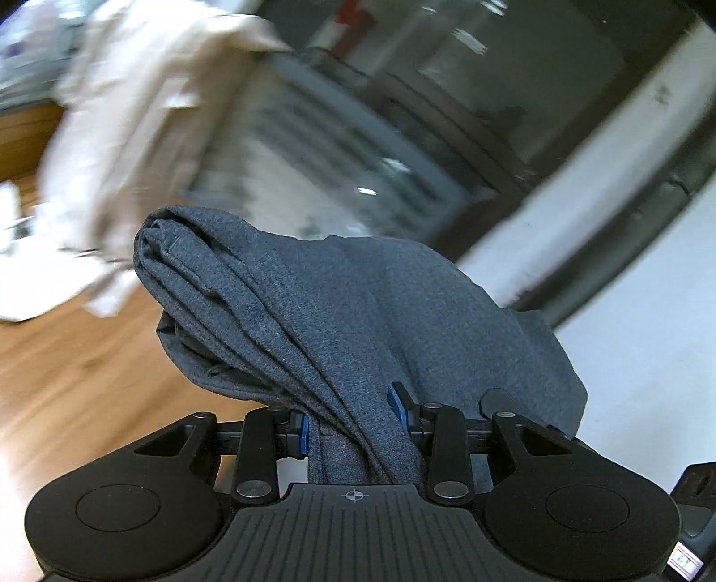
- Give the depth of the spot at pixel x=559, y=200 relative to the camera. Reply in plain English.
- I'd say 0.977 m.
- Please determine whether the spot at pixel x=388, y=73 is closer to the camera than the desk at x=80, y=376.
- No
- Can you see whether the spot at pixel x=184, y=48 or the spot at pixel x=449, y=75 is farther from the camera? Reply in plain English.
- I'd go with the spot at pixel x=449, y=75.
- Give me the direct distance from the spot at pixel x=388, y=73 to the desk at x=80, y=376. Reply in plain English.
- ~1.284 m
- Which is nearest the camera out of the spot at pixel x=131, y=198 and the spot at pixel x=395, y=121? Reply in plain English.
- The spot at pixel x=131, y=198 is nearer.
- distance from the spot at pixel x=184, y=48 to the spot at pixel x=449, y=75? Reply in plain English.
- Best guess: 1.050 m.
